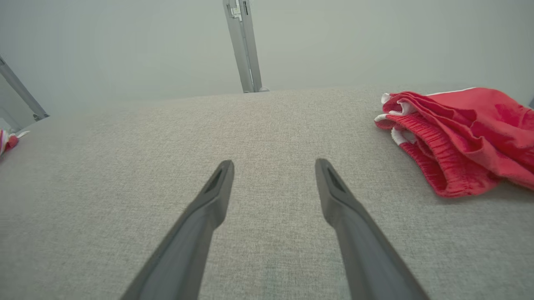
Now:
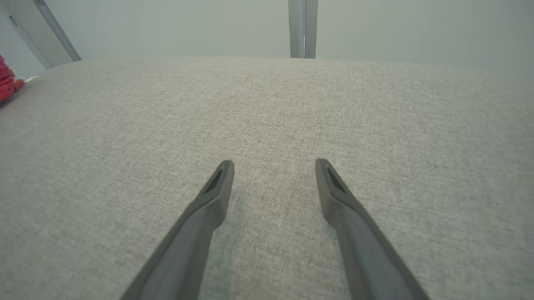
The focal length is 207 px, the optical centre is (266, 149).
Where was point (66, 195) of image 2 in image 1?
[120, 192]
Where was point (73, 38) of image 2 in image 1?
[36, 92]
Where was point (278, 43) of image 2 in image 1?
[230, 79]
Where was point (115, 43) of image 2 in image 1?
[81, 93]
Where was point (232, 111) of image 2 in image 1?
[207, 133]
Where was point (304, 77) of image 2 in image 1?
[248, 107]
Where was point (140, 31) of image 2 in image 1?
[106, 80]
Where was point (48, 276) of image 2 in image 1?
[128, 225]
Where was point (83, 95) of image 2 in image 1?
[93, 139]
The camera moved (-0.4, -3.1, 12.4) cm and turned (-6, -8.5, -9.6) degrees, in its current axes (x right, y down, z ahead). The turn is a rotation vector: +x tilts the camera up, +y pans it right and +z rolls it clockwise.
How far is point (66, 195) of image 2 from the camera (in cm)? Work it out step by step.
In image 1: (120, 192)
Lens distortion: too large to triangulate
Depth by eye ≈ 12.8 cm
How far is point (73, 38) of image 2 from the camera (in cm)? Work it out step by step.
In image 1: (36, 92)
Lens distortion: too large to triangulate
Depth by eye ≈ 83.6 cm
